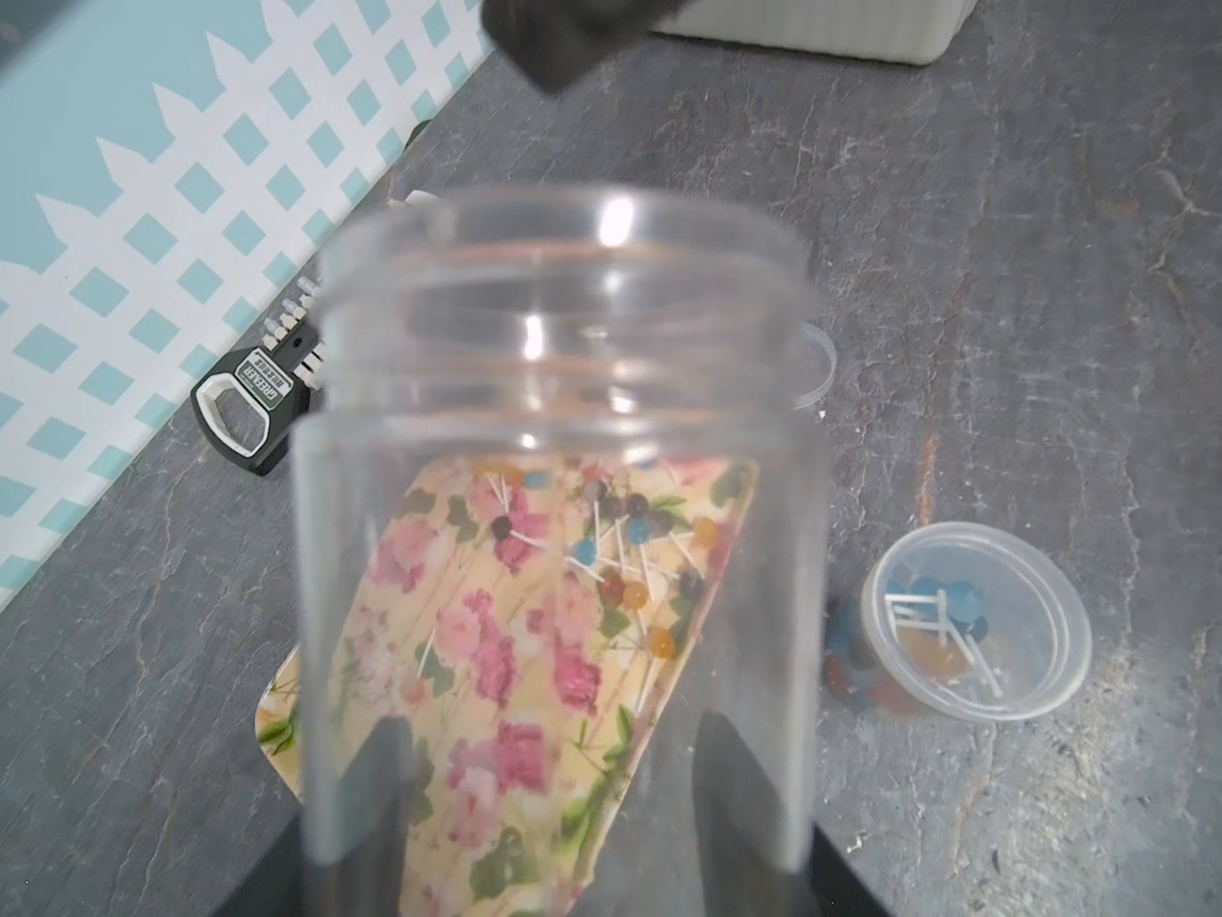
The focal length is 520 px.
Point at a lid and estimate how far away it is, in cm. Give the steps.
Location: (974, 617)
Edges: (915, 696), (1041, 551)
Span in pixels = sqrt((1041 - 915)^2 + (696 - 551)^2) = 192 px
Real span: about 5.6 cm
Depth = focal length * real span / span in pixels = 520 * 5.6 / 192 = 15.2 cm
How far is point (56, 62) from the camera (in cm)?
38.0
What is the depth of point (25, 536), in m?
0.484
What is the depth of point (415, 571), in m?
0.074
